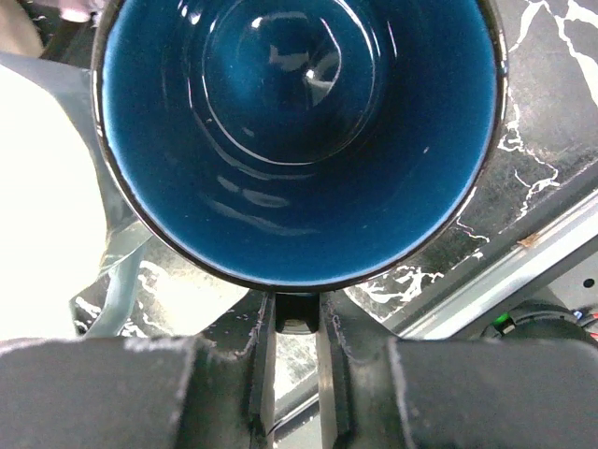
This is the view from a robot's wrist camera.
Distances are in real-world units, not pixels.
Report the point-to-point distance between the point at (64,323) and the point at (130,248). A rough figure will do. It comes to 38 millimetres.
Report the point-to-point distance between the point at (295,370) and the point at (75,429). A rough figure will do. It comes to 244 millimetres.
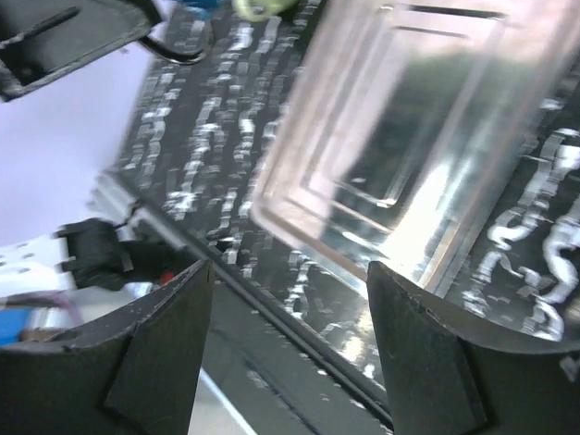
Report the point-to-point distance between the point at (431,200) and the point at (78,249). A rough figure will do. It comes to 417 millimetres.
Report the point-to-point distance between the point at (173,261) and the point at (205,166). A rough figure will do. It comes to 153 millimetres.
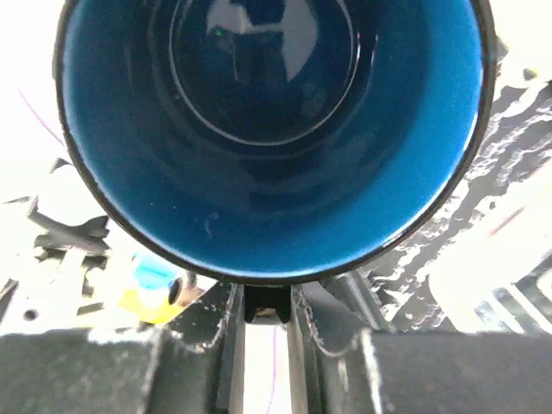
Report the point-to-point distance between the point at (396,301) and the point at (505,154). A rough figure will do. It comes to 220 millimetres.
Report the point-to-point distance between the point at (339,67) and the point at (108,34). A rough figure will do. It comes to 85 millimetres.
